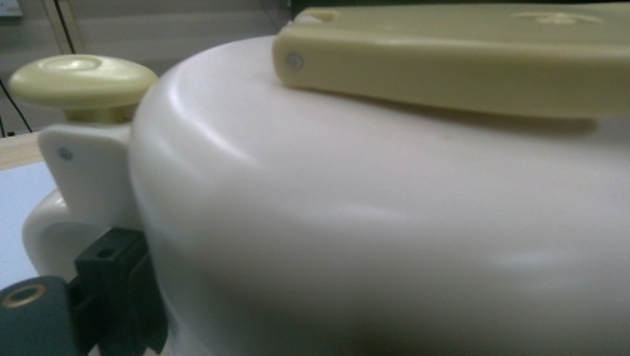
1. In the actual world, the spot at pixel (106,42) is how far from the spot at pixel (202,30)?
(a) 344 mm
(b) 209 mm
(a)
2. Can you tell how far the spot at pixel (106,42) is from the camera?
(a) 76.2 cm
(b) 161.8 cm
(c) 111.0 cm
(c)
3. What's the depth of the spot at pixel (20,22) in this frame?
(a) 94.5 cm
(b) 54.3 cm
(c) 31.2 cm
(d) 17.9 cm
(a)
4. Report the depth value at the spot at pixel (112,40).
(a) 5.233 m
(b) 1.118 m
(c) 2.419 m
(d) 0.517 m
(b)
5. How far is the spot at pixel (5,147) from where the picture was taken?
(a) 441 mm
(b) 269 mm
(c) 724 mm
(b)
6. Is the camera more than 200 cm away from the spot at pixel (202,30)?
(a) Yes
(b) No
(b)
